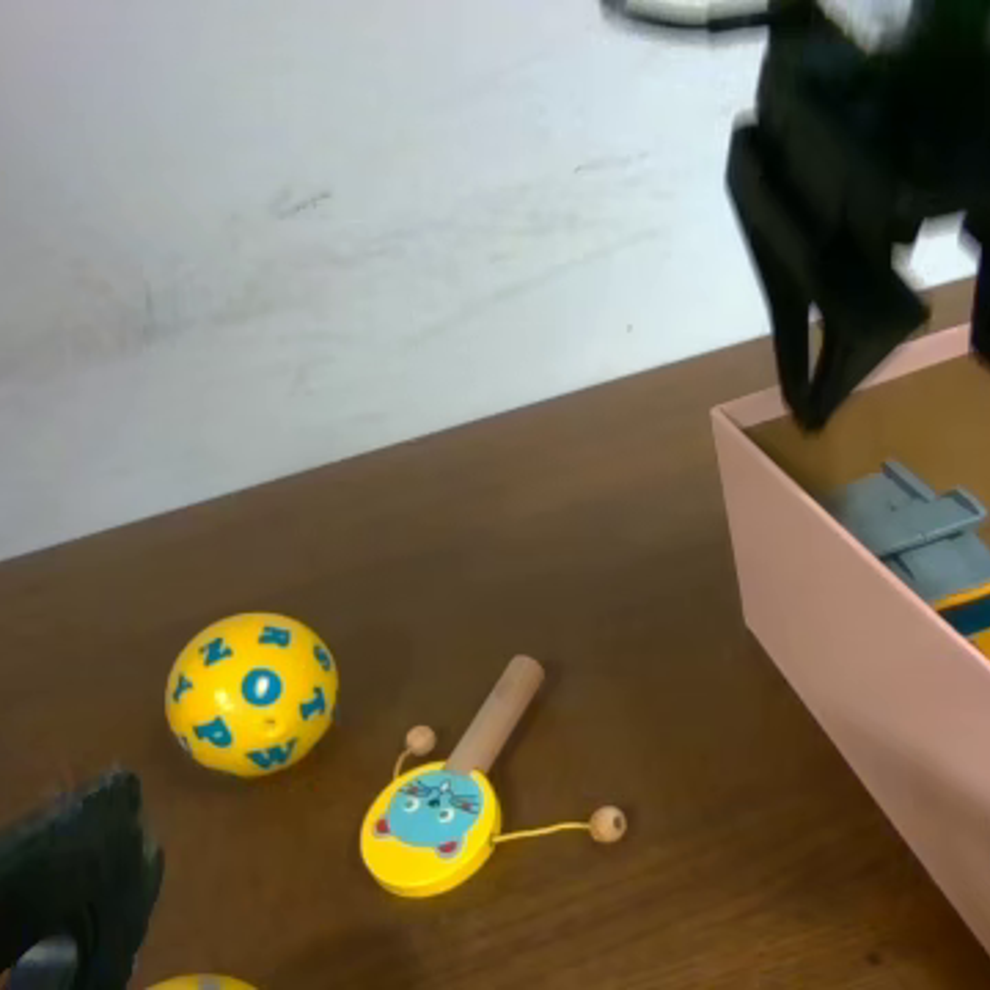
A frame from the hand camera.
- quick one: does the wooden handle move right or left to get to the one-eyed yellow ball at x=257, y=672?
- left
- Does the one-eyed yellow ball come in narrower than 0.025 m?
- nope
